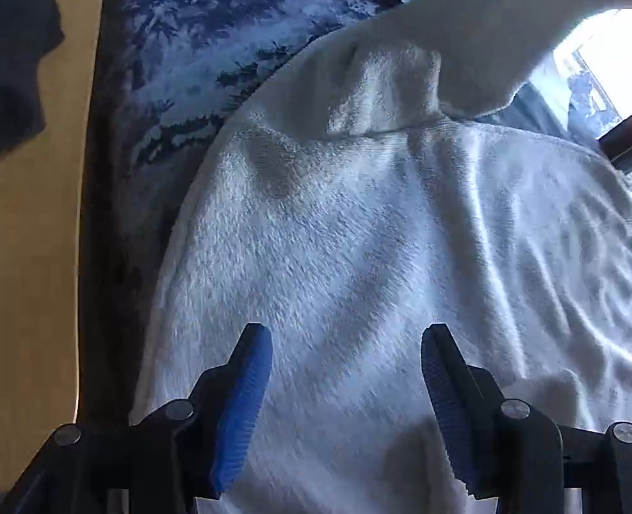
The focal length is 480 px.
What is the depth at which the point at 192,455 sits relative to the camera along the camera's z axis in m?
0.070

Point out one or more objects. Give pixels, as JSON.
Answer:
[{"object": "blue patterned cover", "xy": [205, 25]}, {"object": "wooden chair", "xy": [38, 191]}, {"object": "white sweater", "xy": [390, 243]}, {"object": "sleeve", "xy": [538, 6]}]

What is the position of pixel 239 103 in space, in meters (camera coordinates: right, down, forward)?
(-0.054, -0.105, 0.299)

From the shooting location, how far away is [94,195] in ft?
0.876

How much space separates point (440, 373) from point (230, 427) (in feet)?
0.146

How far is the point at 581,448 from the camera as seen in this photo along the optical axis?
2.61 inches

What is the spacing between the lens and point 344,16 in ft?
1.261

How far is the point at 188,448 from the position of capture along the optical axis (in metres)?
0.072

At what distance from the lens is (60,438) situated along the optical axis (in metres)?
0.068

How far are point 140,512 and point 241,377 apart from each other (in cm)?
4.0

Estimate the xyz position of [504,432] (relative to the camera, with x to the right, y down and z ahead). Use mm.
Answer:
(32, 31, 69)

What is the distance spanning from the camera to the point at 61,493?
57 mm

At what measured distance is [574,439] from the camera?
0.068 metres

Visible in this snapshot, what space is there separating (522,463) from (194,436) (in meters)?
0.055
